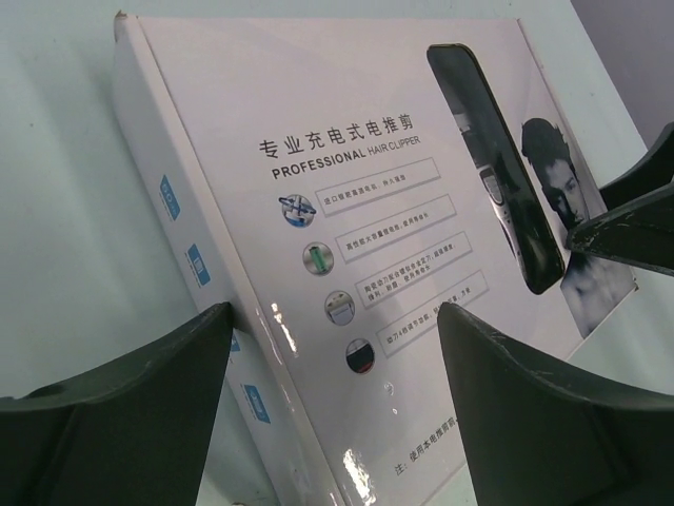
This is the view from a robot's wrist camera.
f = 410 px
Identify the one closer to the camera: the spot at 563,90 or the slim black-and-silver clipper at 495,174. the slim black-and-silver clipper at 495,174
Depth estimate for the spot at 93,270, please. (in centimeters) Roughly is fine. 16 cm
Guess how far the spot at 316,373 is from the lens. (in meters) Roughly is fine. 0.14 m
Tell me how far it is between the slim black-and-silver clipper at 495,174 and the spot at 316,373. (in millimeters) 149 mm
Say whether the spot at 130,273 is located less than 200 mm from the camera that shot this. yes
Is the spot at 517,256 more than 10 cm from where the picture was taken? yes
